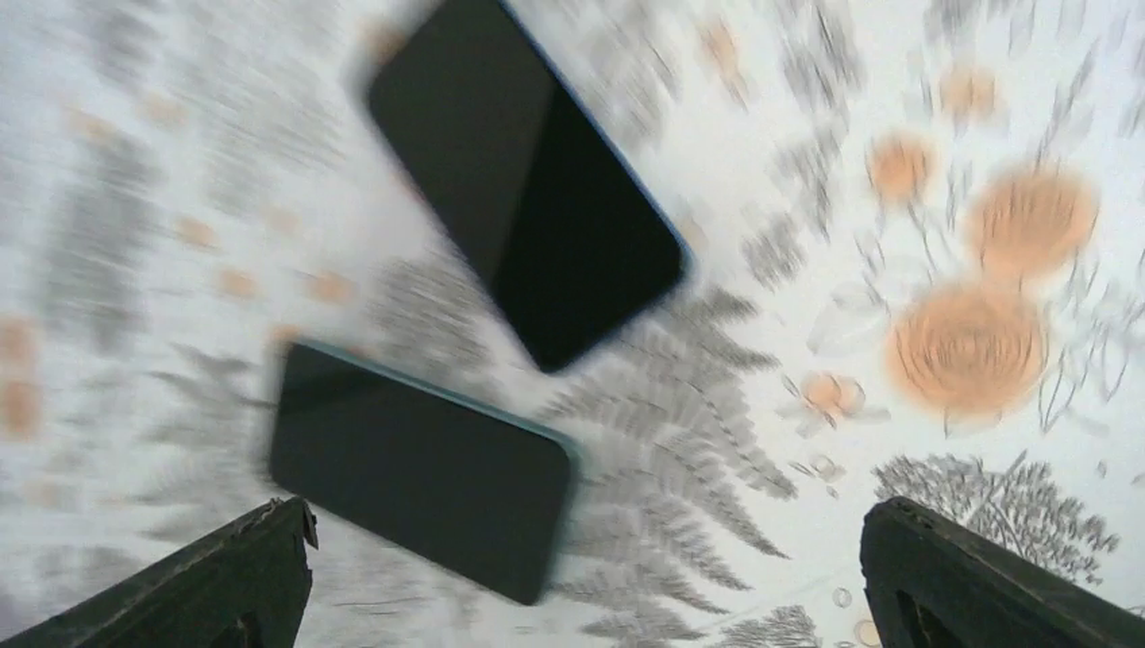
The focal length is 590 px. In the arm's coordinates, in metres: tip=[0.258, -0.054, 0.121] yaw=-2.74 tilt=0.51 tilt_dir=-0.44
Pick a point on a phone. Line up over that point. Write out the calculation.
Phone: at (558, 228)
Spot straight below the gripper: (704, 401)
Gap right in the image ≈ -0.050 m
Gap up in the image ≈ 0.060 m
Image right, in the arm's axes = (cos(yaw), sin(yaw)) = (cos(-2.74), sin(-2.74)) = (-0.920, -0.391)
Image up, in the arm's axes = (-sin(yaw), cos(yaw)) = (0.391, -0.920)
Move = gap right × image right + gap up × image up = -0.050 × (-0.920, -0.391) + 0.060 × (0.391, -0.920) = (0.069, -0.036) m
Goal = tip + move = (0.258, -0.054) + (0.069, -0.036) = (0.327, -0.090) m
Length of the move = √(0.069² + (-0.036)²) = 0.078 m
Lined up before the move (within 0.02 m)? 0.078 ≥ 0.02, so no
